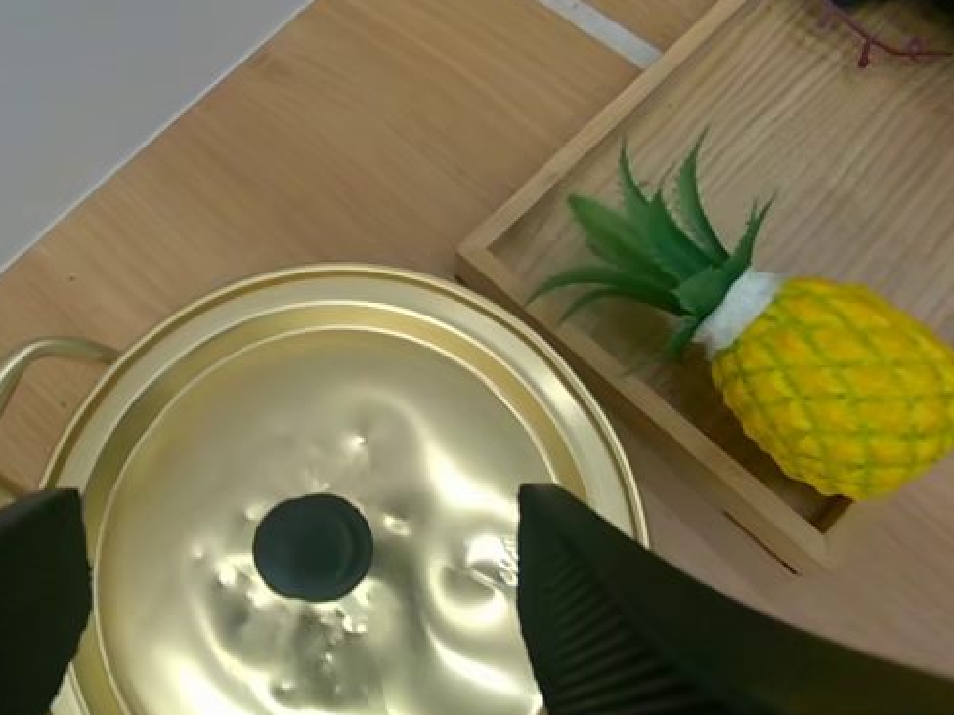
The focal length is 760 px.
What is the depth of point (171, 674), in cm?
20.2
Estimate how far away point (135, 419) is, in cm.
22.6
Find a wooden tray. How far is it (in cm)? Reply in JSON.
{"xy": [872, 157], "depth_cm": 29.1}
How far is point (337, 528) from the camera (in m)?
0.180
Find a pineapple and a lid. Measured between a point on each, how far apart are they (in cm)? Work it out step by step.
Pineapple: pixel (843, 387), depth ≈ 21.1 cm
Lid: pixel (300, 462), depth ≈ 21.3 cm
Difference in the image plane ≈ 15.3 cm
Depth difference = 21.3 - 21.1 = 0.2 cm
Straight-line distance = √(difference in the image plane² + depth difference²) = √(15.3² + 0.2²) = 15.3 cm
